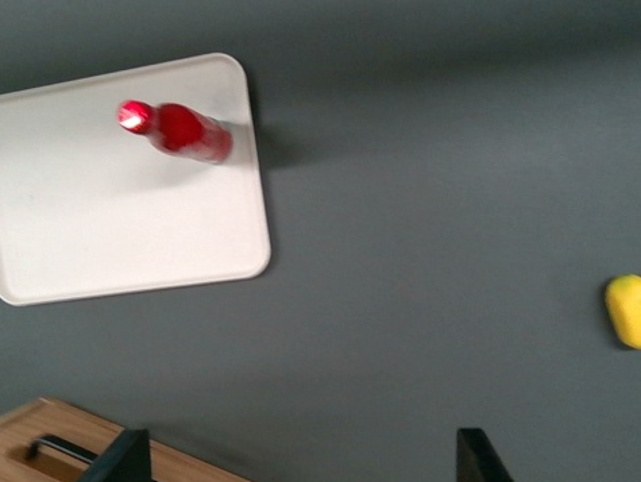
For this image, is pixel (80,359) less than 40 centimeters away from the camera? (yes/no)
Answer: no
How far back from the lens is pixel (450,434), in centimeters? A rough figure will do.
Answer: About 61 centimeters from the camera.
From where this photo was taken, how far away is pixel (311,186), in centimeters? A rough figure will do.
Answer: Estimated at 62 centimeters.
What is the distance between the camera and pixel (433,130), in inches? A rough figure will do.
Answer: Maybe 23 inches.
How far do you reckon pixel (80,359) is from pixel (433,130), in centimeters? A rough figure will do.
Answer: About 53 centimeters, straight-line.
